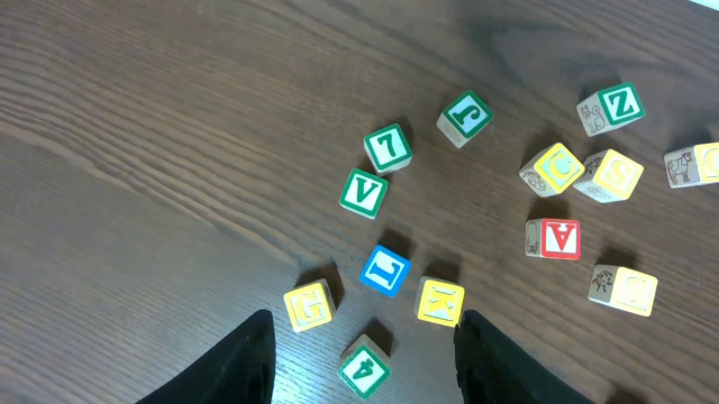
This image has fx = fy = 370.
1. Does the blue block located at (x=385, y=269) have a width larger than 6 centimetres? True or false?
false
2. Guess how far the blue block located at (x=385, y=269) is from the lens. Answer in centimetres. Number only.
27.2
